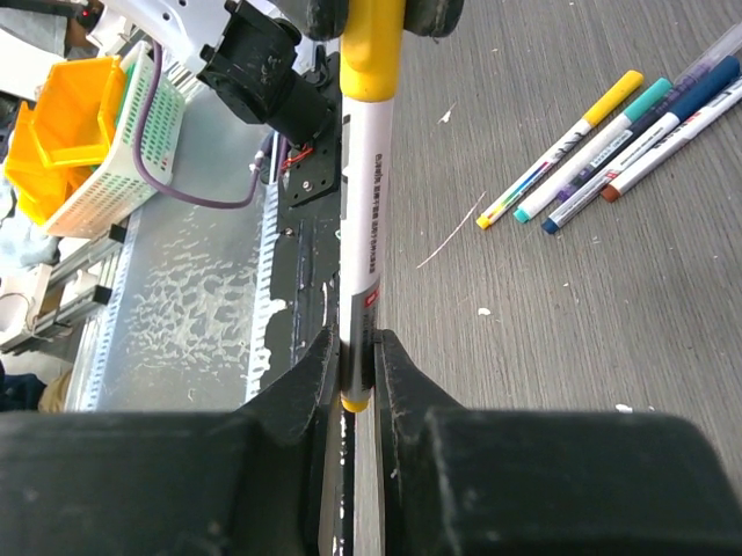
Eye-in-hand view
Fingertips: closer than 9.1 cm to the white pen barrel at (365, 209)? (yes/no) yes
